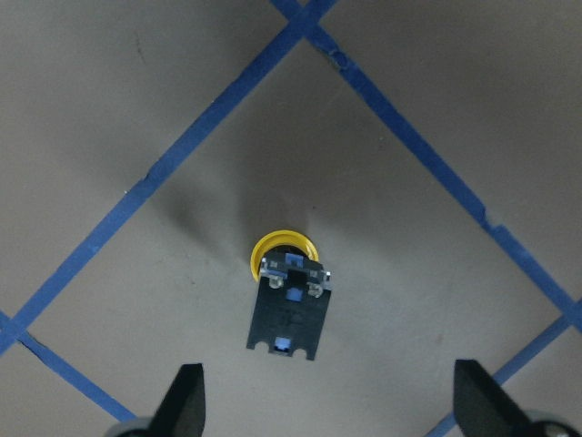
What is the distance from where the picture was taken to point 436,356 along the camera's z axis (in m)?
0.26

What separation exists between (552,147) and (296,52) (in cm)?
15.2

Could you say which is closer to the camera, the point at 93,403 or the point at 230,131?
the point at 230,131

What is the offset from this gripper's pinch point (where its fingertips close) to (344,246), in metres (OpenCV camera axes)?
(0.016, -0.042, 0.081)

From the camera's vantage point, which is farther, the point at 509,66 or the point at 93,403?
the point at 93,403

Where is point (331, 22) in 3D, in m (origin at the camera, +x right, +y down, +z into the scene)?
(0.019, -0.100, 0.215)

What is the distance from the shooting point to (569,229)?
24.6cm

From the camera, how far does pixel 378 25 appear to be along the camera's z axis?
217 millimetres

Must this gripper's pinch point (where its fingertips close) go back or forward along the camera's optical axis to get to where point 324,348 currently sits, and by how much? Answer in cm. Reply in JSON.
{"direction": "forward", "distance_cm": 9.5}

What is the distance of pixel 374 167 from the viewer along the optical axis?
232 mm

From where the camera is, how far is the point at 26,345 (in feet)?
0.80

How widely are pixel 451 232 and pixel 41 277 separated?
23.4cm

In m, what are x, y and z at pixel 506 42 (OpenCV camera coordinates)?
(0.111, -0.093, 0.221)

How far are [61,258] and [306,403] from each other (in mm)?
168

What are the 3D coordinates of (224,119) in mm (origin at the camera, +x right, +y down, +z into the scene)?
(-38, -52, 223)

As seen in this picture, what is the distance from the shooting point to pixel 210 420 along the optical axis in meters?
0.26

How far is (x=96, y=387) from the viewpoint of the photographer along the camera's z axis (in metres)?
0.25

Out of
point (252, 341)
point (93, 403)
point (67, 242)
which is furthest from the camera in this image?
point (93, 403)

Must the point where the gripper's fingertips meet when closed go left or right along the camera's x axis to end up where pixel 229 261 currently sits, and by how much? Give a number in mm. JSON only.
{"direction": "left", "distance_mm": 49}

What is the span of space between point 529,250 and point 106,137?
0.810 feet

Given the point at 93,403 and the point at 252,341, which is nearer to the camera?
the point at 252,341

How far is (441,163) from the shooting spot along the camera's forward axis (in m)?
0.23

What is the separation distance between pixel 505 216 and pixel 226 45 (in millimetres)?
181

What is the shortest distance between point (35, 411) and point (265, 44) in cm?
25.4

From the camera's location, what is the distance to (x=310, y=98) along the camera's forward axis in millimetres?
222

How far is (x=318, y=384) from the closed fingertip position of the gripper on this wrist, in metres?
0.11

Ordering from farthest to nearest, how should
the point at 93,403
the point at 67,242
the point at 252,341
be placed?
the point at 93,403
the point at 67,242
the point at 252,341
